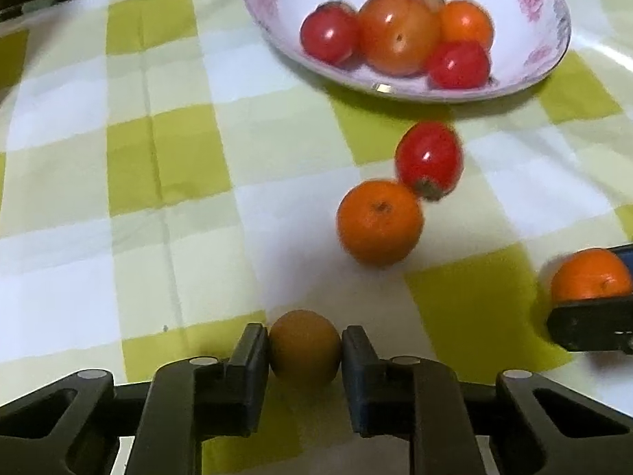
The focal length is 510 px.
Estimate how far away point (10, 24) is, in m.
0.297
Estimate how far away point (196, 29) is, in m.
0.286
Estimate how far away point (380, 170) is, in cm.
23.2
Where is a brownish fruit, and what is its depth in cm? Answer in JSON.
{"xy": [303, 346], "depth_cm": 14.3}
